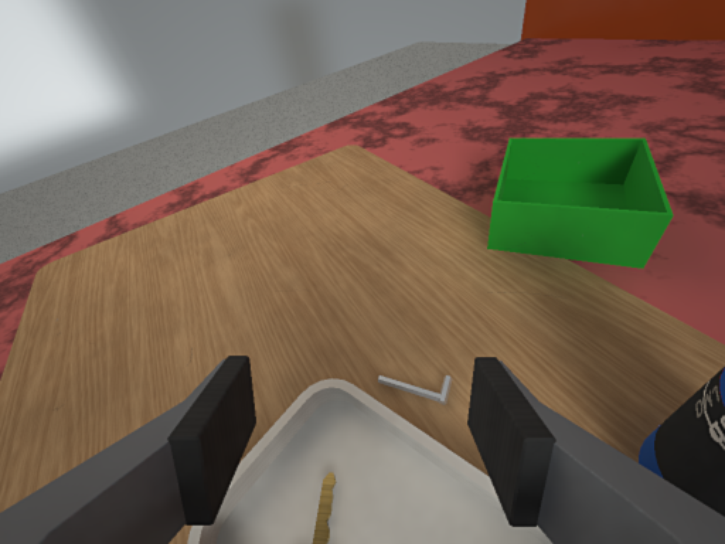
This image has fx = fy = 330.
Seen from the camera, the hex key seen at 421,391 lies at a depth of 167 mm.
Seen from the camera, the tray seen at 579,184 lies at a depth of 275 mm.
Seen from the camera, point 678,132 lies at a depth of 319 mm.
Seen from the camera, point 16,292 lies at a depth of 303 mm.
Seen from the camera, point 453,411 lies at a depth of 161 mm.
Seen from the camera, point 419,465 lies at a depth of 144 mm.
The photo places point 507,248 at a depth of 234 mm.
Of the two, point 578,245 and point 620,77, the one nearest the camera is point 578,245.
